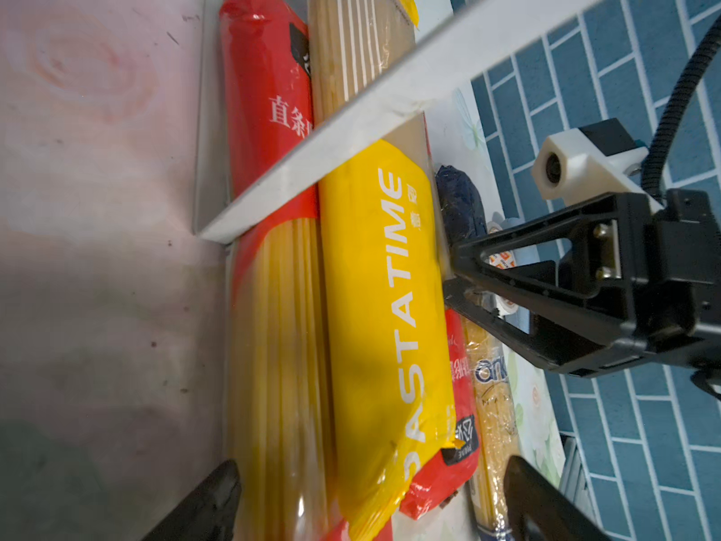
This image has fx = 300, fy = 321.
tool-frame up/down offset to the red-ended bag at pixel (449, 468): 7.1 cm down.
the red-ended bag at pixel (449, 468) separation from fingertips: 9.5 cm.
